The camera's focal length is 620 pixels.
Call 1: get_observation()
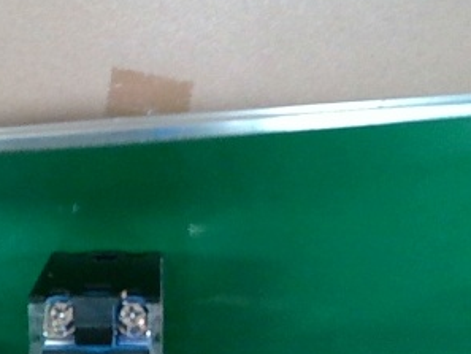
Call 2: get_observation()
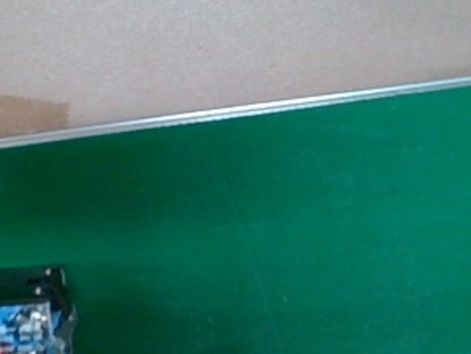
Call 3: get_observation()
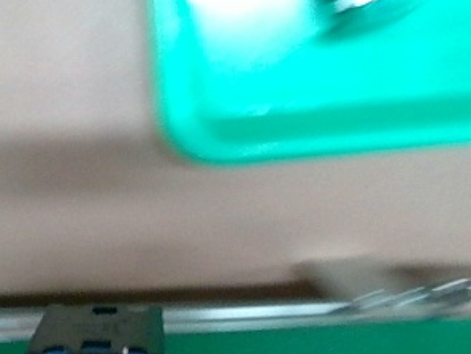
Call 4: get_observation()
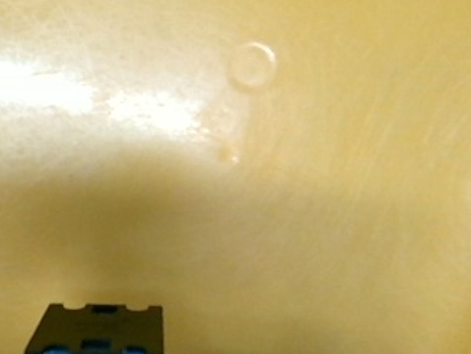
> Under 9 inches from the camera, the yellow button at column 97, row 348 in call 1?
Yes
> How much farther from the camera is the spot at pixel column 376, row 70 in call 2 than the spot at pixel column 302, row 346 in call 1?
2.8 inches
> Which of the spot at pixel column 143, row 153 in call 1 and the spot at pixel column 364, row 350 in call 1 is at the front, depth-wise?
The spot at pixel column 143, row 153 in call 1
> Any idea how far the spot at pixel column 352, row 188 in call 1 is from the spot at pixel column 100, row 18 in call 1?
Approx. 4.2 inches
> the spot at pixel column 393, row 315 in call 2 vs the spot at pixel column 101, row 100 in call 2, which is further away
The spot at pixel column 101, row 100 in call 2
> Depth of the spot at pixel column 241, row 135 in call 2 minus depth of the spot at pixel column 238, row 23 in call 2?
Approx. -2.5 inches
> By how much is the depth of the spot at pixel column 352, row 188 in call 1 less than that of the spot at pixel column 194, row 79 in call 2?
2.9 inches
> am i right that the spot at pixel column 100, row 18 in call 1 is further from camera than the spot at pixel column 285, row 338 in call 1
Yes
